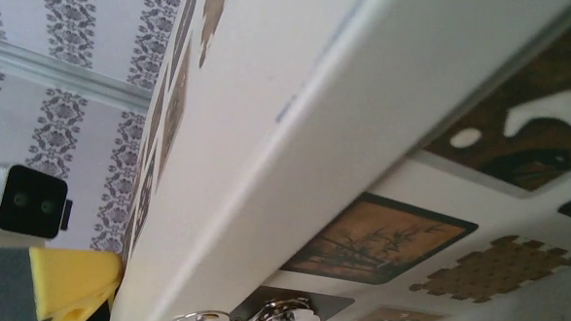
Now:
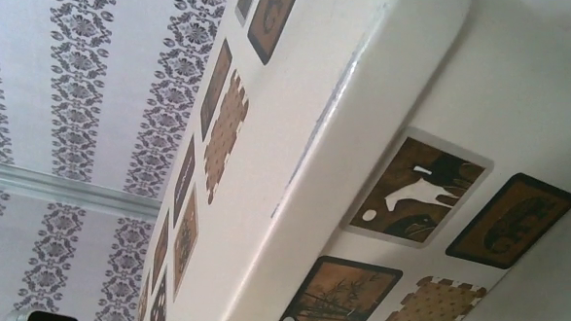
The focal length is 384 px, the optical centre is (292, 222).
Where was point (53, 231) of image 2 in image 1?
[53, 120]
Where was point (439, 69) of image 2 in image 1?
out of view
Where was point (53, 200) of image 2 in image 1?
[51, 86]
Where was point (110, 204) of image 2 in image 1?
[113, 96]
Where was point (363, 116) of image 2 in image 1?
out of view
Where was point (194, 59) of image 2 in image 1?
out of view
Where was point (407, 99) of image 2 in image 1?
out of view
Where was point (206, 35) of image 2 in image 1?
out of view
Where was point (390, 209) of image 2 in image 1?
moved
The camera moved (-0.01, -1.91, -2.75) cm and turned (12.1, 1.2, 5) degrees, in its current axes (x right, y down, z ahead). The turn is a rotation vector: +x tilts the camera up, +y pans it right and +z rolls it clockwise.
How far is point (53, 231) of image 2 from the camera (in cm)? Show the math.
In image 1: (53, 120)
Lens distortion: small
Corrected for the turn = (53, 120) rotated by (-12.1, -1.2, -5) degrees = (44, 224)
Disparity in x = 44 - 53 = -9 px, too small to triangulate
Estimated depth ~ 74.7 cm
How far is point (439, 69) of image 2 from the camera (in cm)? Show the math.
In image 1: out of view, so can't triangulate
Estimated depth ~ 7.0 cm
